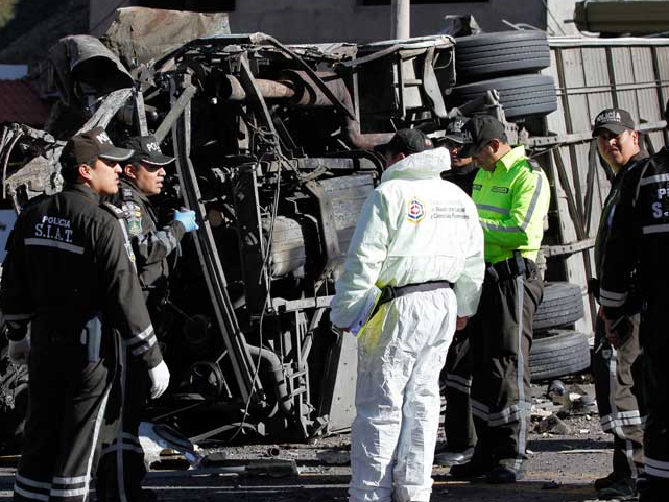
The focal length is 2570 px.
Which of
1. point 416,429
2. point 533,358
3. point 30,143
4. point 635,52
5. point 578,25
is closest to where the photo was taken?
point 416,429

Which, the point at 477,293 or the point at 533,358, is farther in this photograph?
the point at 533,358

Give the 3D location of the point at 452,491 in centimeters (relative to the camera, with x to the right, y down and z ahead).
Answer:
(66, 134, 1436)

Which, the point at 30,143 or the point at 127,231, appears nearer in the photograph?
the point at 127,231

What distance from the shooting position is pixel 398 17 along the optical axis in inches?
1345

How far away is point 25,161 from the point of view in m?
16.1

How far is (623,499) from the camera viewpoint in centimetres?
1347

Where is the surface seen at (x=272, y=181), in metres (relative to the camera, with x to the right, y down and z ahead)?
(-0.40, -0.46, 16.81)

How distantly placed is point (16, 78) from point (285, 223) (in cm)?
3014

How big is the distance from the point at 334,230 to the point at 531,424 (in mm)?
2721

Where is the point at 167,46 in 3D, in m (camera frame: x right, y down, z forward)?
(-1.27, -1.55, 19.47)

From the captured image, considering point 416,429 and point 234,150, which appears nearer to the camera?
point 416,429

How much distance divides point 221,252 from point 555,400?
14.4ft

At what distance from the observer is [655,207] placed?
1149cm

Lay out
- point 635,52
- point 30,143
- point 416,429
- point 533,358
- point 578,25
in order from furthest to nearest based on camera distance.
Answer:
point 578,25 > point 635,52 > point 533,358 > point 30,143 > point 416,429

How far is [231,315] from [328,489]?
85.5 inches

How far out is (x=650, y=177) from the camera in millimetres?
11538

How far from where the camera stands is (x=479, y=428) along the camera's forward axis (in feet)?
49.5

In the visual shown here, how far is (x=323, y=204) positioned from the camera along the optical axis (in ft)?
55.2

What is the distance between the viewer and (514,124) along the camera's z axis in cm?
2062

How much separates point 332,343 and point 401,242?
4869 mm

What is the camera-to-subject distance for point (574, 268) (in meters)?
22.6

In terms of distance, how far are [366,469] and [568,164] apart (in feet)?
34.1
